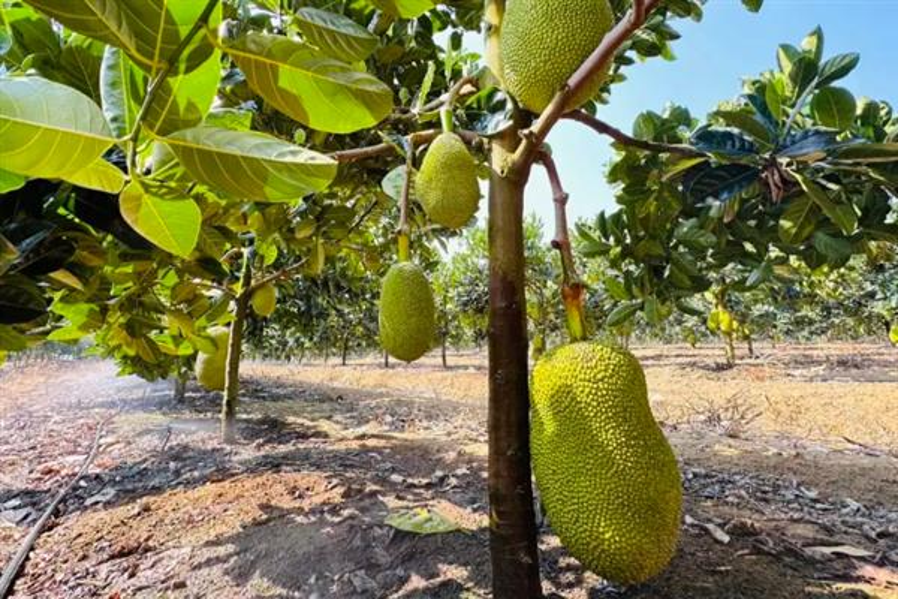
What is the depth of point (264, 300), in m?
2.746
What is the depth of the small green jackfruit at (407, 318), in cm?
114.9
